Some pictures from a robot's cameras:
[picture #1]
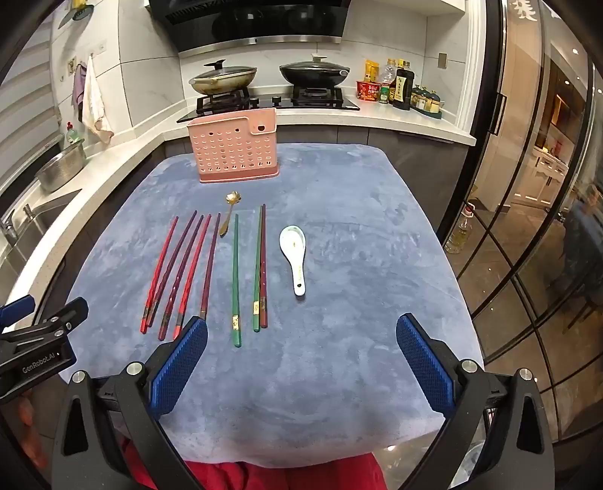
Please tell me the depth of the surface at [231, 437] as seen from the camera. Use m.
It's about 0.173 m away.
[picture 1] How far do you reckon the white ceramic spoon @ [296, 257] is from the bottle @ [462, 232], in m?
Looks like 1.391 m.
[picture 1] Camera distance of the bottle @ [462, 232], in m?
1.250 m from the camera.
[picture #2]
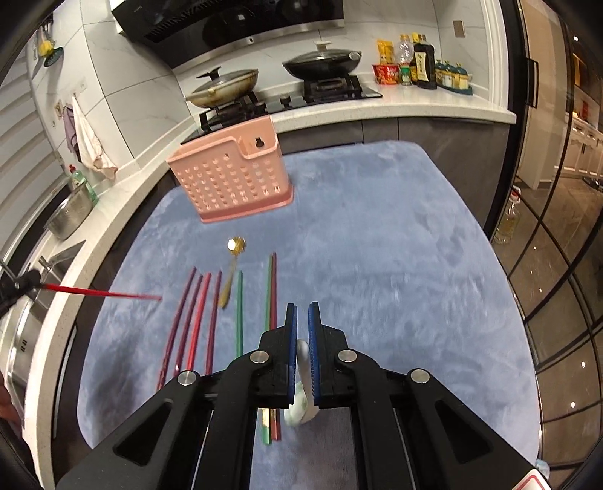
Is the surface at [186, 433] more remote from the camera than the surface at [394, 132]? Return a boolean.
False
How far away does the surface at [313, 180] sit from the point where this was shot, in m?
Roughly 0.436 m.
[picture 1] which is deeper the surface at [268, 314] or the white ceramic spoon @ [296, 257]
The white ceramic spoon @ [296, 257], I'd say.
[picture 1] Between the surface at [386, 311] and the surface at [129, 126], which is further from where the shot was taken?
The surface at [129, 126] is further.
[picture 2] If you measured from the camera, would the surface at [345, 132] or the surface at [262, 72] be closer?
Should be the surface at [345, 132].
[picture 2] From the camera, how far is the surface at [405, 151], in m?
The camera is 0.447 m from the surface at [405, 151].
